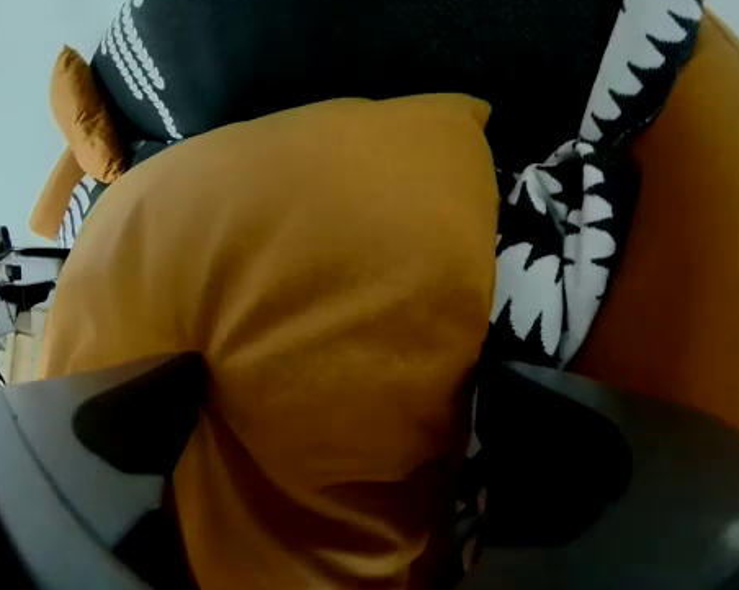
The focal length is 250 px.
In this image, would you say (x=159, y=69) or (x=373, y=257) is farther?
(x=159, y=69)

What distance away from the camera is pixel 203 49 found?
5.71 inches

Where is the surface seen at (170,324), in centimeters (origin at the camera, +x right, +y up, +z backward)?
(-9.3, -1.8, -9.7)

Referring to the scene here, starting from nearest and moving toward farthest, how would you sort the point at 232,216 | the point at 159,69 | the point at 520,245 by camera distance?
the point at 232,216
the point at 520,245
the point at 159,69

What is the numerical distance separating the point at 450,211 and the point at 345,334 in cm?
6.5

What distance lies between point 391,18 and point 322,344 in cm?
18.9

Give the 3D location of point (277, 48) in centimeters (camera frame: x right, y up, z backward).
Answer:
(-7.2, 20.3, -13.2)

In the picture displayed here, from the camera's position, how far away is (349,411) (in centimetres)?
9.5

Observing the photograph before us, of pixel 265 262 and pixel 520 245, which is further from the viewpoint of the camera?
pixel 520 245

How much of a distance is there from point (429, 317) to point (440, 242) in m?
0.03

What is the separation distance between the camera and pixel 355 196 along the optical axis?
0.09 m

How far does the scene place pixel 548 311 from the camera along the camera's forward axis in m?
0.11

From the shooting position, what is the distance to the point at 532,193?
121 millimetres

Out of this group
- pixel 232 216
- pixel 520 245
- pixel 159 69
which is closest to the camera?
pixel 232 216

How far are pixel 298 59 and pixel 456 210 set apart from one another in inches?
7.26

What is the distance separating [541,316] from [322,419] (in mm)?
108

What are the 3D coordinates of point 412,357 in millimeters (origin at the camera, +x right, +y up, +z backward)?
(17, -24, -98)

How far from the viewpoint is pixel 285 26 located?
11.4 cm

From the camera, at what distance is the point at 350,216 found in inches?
3.68

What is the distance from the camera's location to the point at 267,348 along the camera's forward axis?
9.4 cm

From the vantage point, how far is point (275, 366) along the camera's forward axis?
0.09 m

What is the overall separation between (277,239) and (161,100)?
456 mm

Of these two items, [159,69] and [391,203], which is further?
[159,69]
